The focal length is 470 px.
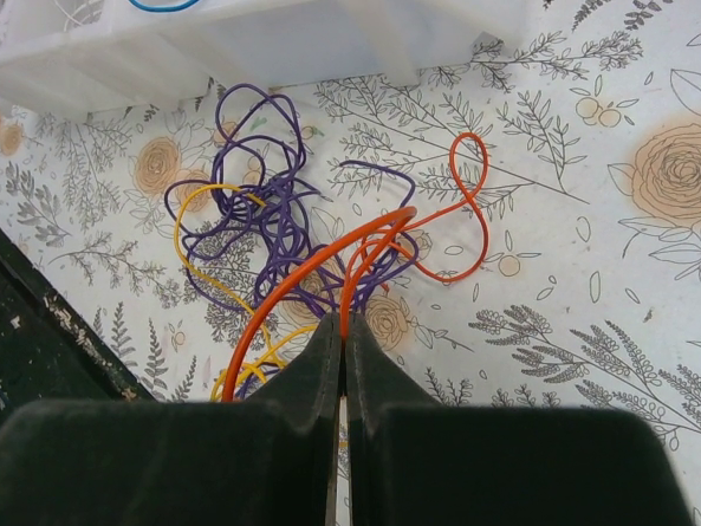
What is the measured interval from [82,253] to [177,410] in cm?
33.4

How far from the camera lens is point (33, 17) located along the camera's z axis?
13.08 inches

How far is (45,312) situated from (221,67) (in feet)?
0.740

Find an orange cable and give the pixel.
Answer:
(322, 257)

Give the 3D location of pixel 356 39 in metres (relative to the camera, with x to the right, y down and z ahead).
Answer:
(0.003, -0.101, 0.209)

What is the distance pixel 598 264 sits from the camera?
7.46 inches

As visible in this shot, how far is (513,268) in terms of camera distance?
20.3cm

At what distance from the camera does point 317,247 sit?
24.4 centimetres

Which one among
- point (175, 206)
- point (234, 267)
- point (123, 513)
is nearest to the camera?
point (123, 513)

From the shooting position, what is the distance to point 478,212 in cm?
21.2

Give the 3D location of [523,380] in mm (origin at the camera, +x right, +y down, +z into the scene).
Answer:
(72, 49, 193)

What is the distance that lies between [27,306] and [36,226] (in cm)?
6.1

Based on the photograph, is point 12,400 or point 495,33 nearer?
point 495,33

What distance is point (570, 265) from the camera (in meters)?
0.194

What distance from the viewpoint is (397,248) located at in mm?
221

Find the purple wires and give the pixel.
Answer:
[265,200]

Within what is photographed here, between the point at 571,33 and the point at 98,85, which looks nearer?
the point at 571,33

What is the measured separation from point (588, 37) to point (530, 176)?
68 millimetres

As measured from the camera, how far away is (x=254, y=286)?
249mm
